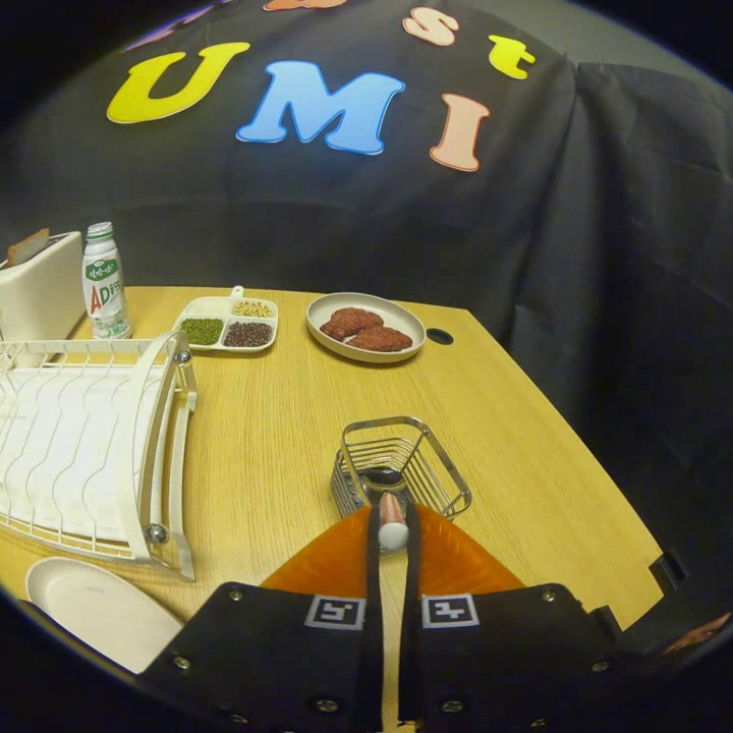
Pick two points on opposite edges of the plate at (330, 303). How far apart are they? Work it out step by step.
Actual size ≈ 21.5 cm
Edges: (306, 313), (423, 342)
Size in pixels = √((423 − 306)² + (342 − 313)²) = 121 px
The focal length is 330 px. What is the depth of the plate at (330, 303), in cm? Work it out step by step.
Depth = focal length × actual size / size in pixels = 330 × 21.5 / 121 = 58.6 cm
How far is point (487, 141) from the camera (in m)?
0.656
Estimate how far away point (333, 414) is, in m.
0.403
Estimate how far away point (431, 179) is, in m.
0.702
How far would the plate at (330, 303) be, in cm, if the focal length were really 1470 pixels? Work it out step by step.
Depth = focal length × actual size / size in pixels = 1470 × 21.5 / 121 = 261.2 cm
